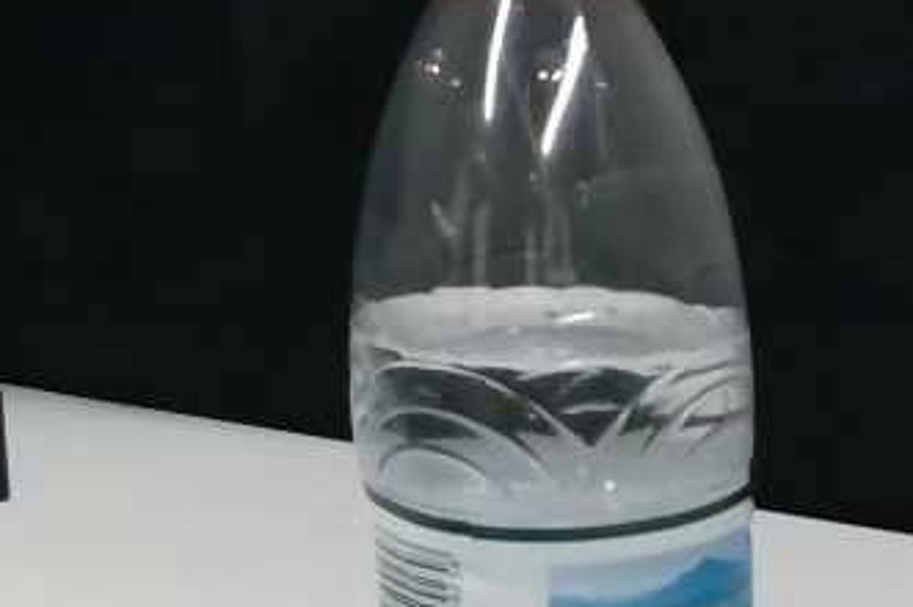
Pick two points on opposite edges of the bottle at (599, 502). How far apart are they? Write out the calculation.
True size ≈ 5.8 cm
Endpoints: (373, 502), (748, 502)
Apparent size = 748 - 373 = 375 px
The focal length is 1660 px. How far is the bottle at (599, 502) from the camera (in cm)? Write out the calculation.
Depth = focal length * true size / apparent size = 1660 * 5.8 / 375 = 25.7 cm
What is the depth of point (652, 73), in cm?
24.6
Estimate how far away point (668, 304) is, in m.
0.241
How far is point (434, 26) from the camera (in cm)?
24.2
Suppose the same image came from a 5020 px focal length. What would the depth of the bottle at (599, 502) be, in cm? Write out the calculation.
Depth = focal length * true size / apparent size = 5020 * 5.8 / 375 = 77.6 cm
